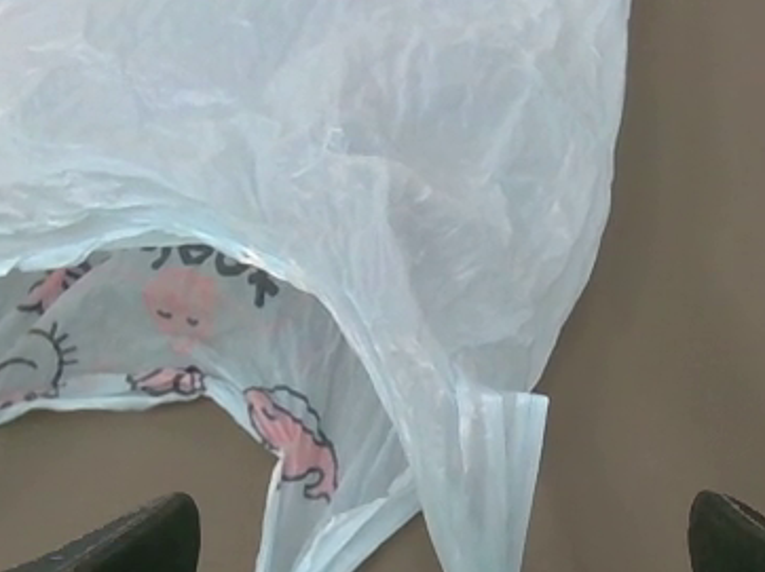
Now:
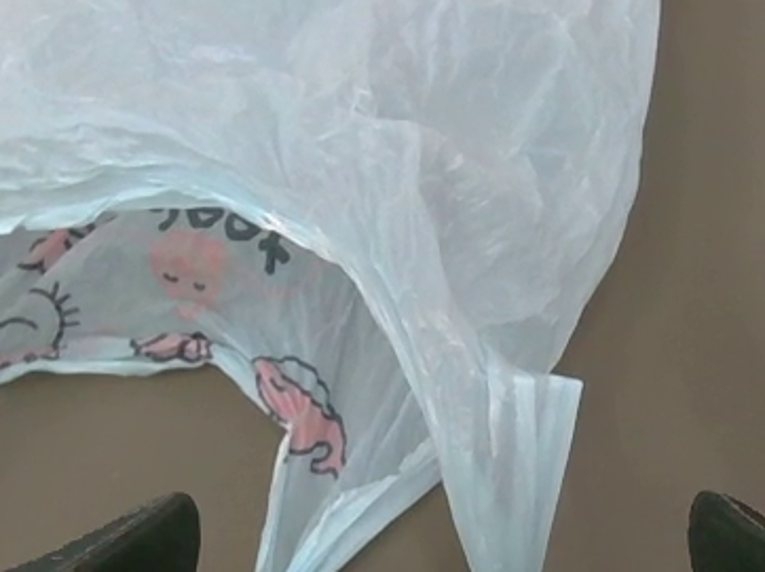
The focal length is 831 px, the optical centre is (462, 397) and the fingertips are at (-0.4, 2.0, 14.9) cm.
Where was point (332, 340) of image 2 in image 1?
[322, 369]
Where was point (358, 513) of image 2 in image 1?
[349, 536]
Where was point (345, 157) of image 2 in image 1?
[318, 192]
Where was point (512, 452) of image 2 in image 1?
[483, 467]
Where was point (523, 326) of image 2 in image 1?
[497, 347]
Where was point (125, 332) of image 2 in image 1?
[122, 368]
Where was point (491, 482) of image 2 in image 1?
[464, 496]
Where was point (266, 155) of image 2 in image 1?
[243, 193]
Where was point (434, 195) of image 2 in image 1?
[403, 225]
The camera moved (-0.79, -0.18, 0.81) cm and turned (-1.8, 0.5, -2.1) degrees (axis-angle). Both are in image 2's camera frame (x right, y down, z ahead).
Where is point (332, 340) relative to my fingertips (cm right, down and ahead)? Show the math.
In image 1: (322, 369)
Lens distortion: small
With the camera's turn undone = (322, 369) rotated by (1.8, -0.5, 2.1) degrees = (316, 338)
Disparity in x = 316 − 332 = -16 px
Pixels from centre = 316 − 462 = -146 px
Depth = (focal length × move right − pixels from centre × move ahead) / disparity = (831 × (-0.79) − (-146) × 0.81) / (-16) = (-656.49 − (-118.26)) / (-16) = -538.23 / (-16) = 33.6 cm
Right of the camera = (x − centre x) × depth / focal length = (332 − 462) × 33.6 / 831 = -5.3 cm
Down from the camera = (y − centre y) × depth / focal length = (340 − 397) × 33.6 / 831 = -2.3 cm
From the fingertips = (right, down, depth) − fingertips = (-5.3, -2.3, 33.6) − (-0.4, 2.0, 14.9) = (-4.9, -4.3, 18.7) cm
Between the fingers? no
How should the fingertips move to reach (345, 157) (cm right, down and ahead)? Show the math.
In image 1: (318, 192)
Lens distortion: small
With the camera's turn undone = (318, 192) rotated by (1.8, -0.5, 2.1) degrees = (317, 158)
Disparity in x = 317 − 345 = -28 px
Pixels from centre = 317 − 462 = -145 px
Depth = (focal length × move right − pixels from centre × move ahead) / disparity = (831 × (-0.79) − (-145) × 0.81) / (-28) = (-656.49 − (-117.45)) / (-28) = -539.04 / (-28) = 19.3 cm
Right of the camera = (x − centre x) × depth / focal length = (345 − 462) × 19.3 / 831 = -2.7 cm
Down from the camera = (y − centre y) × depth / focal length = (157 − 397) × 19.3 / 831 = -5.6 cm
From the fingertips = (right, down, depth) − fingertips = (-2.7, -5.6, 19.3) − (-0.4, 2.0, 14.9) = (-2.3, -7.6, 4.4) cm
Between the fingers? no
